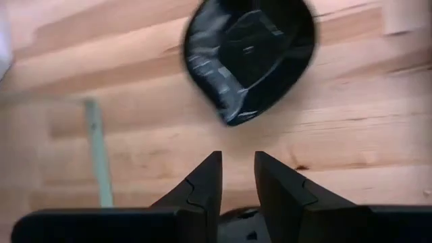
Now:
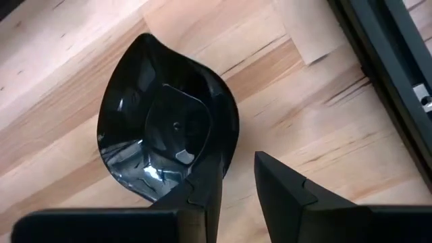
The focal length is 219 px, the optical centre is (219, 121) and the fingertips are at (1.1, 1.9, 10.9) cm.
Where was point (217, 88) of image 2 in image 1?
[300, 26]
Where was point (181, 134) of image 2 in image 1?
[250, 59]
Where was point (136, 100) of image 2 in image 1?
[225, 16]
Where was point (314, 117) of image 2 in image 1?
[372, 82]
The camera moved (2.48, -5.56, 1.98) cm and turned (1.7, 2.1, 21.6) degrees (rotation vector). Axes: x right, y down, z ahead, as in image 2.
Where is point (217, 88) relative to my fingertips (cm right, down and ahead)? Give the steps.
Same point in image 1: (300, 26)
Lens distortion: small
Without the rotation = (300, 26) rotated by (-1.7, -2.1, -21.6) degrees = (252, 13)
Parallax in y = 13 - 88 = -75 px
Pixels from centre = 13 - 121 = -108 px
Depth = (focal length × move down - pixels from centre × move ahead) / parallax = (219 × (-5.56) - (-108) × 1.98) / (-75) = (-1217.64 - (-213.84)) / (-75) = -1003.8 / (-75) = 13.4 cm
Right of the camera = (x - centre x) × depth / focal length = (217 - 219) × 13.4 / 219 = -0.1 cm
Down from the camera = (y - centre y) × depth / focal length = (88 - 121) × 13.4 / 219 = -2.0 cm
Offset = (right, down, depth) - fingertips = (-0.1, -2.0, 13.4) - (1.1, 1.9, 10.9) = (-1.2, -3.9, 2.5) cm
Is that point where the fingertips would close? no
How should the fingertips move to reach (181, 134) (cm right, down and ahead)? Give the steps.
Same point in image 1: (250, 59)
Lens distortion: small
Without the rotation = (250, 59) rotated by (-1.7, -2.1, -21.6) degrees = (218, 60)
Parallax in y = 60 - 134 = -74 px
Pixels from centre = 60 - 121 = -61 px
Depth = (focal length × move down - pixels from centre × move ahead) / parallax = (219 × (-5.56) - (-61) × 1.98) / (-74) = (-1217.64 - (-120.78)) / (-74) = -1096.86 / (-74) = 14.8 cm
Right of the camera = (x - centre x) × depth / focal length = (181 - 219) × 14.8 / 219 = -2.6 cm
Down from the camera = (y - centre y) × depth / focal length = (134 - 121) × 14.8 / 219 = 0.9 cm
Offset = (right, down, depth) - fingertips = (-2.6, 0.9, 14.8) - (1.1, 1.9, 10.9) = (-3.7, -1.0, 3.9) cm
Is that point where the fingertips would close? no
